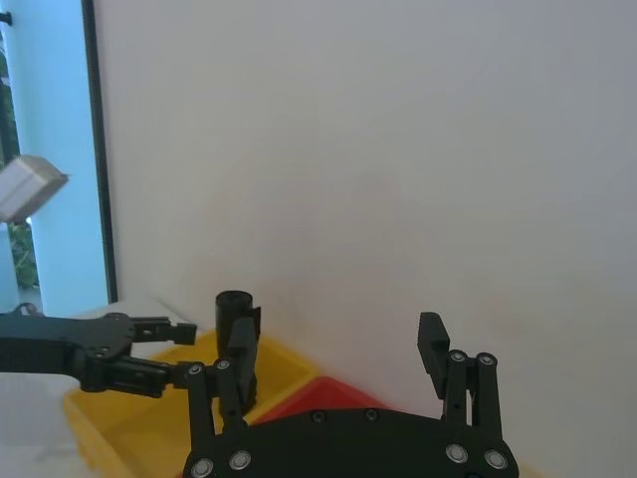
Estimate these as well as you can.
1. For this image, is the camera closer to the spot at pixel [140, 254] or not, when compared with the spot at pixel [219, 376]?
a: Yes
b: No
b
2. The spot at pixel [157, 437] further away than the spot at pixel [491, 125]?
a: Yes
b: No
a
3. Say the depth of the spot at pixel [420, 83].
a: 131 millimeters
b: 361 millimeters
c: 218 millimeters
b
4. What distance is the spot at pixel [451, 155] from the camera at?
a: 757 millimeters
b: 356 millimeters
c: 519 millimeters
d: 1104 millimeters
b
5. Depth of the spot at pixel [538, 297] from the viewer?
a: 577 millimeters
b: 111 millimeters
c: 333 millimeters
d: 193 millimeters
c
6. Checking: how far is the spot at pixel [420, 83] from the spot at pixel [140, 254]?
a: 1184 millimeters
b: 713 millimeters
b
